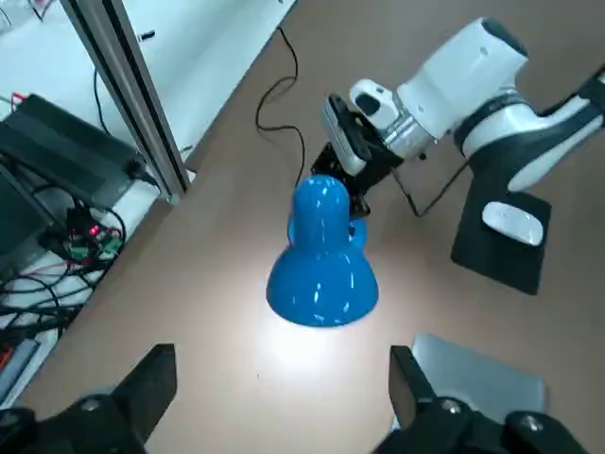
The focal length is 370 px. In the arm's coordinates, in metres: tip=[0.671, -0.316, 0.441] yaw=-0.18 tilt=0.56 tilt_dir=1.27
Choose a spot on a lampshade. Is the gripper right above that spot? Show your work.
Lampshade: at (321, 255)
Where the gripper would land: (281, 385)
Gap right in the picture ~ 0.031 m
Gap up in the picture ~ 0.098 m
Picture right, in the arm's axes = (cos(yaw), sin(yaw)) = (cos(-0.18), sin(-0.18)) = (0.984, -0.179)
Picture up, in the arm's axes = (-sin(yaw), cos(yaw)) = (0.179, 0.984)
Move = gap right * picture right + gap up * picture up = 0.031 * (0.984, -0.179) + 0.098 * (0.179, 0.984) = (0.048, 0.091) m
Target = tip + move = (0.671, -0.316) + (0.048, 0.091) = (0.719, -0.225) m
Length of the move = sqrt(0.048**2 + 0.091**2) = 0.103 m
Lined up (within 0.02 m)? 0.103 >= 0.02, so no
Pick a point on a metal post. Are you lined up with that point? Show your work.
Metal post: at (133, 96)
Where the gripper would land: (281, 385)
Gap right in the picture ~ -0.186 m
Gap up in the picture ~ 0.306 m
Picture right, in the arm's axes = (cos(yaw), sin(yaw)) = (cos(-0.18), sin(-0.18)) = (0.984, -0.179)
Picture up, in the arm's axes = (-sin(yaw), cos(yaw)) = (0.179, 0.984)
Move = gap right * picture right + gap up * picture up = -0.186 * (0.984, -0.179) + 0.306 * (0.179, 0.984) = (-0.128, 0.334) m
Target = tip + move = (0.671, -0.316) + (-0.128, 0.334) = (0.543, 0.018) m
Length of the move = sqrt((-0.128)**2 + 0.334**2) = 0.358 m
Lined up (within 0.02 m)? 0.358 >= 0.02, so no
